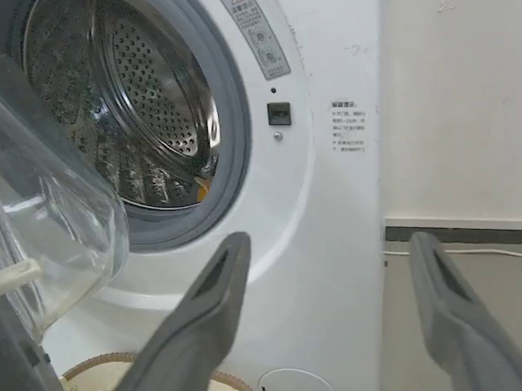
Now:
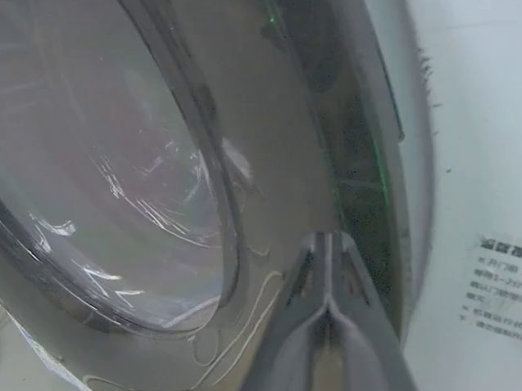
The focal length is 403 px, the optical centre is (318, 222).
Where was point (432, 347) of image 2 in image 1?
[325, 175]
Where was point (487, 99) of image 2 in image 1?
[316, 40]
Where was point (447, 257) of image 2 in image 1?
[319, 118]
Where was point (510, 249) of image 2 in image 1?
[343, 104]
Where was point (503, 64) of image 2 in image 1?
[318, 25]
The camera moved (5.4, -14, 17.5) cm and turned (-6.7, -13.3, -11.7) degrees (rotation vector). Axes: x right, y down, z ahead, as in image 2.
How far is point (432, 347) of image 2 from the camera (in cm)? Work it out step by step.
Same point in image 1: (325, 175)
Lens distortion: small
Corrected for the turn = (325, 175) rotated by (6.7, 13.3, 11.7) degrees = (436, 136)
Shift in y = 136 - 347 = -211 px
Pixels from centre = 136 - 222 = -86 px
Depth = (focal length · move down - pixels from centre · move ahead) / shift = (403 · (-14) - (-86) · 17.5) / (-211) = (-5642 - (-1505)) / (-211) = -4137 / (-211) = 19.6 cm
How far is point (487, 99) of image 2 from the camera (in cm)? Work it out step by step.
Same point in image 1: (316, 40)
Lens distortion: small
Corrected for the turn = (316, 40) rotated by (6.7, 13.3, 11.7) degrees = (460, -15)
Shift in y = -15 - 99 = -114 px
Pixels from centre = -15 - 222 = -237 px
Depth = (focal length · move down - pixels from centre · move ahead) / shift = (403 · (-14) - (-237) · 17.5) / (-114) = (-5642 - (-4147.5)) / (-114) = -1494.5 / (-114) = 13.1 cm
